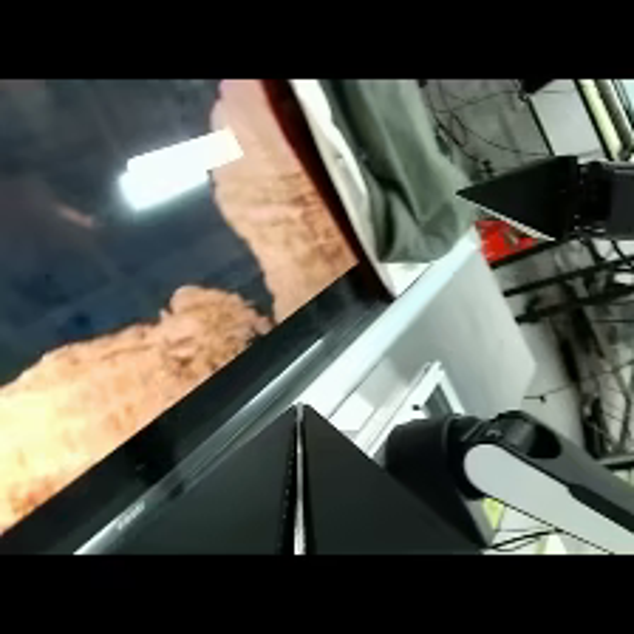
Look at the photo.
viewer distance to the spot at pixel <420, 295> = 910 mm
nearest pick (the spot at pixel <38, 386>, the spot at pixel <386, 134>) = the spot at pixel <38, 386>
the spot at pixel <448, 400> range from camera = 885 mm
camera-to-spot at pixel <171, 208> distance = 596 mm
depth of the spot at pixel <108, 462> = 487 mm
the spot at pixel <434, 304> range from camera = 941 mm
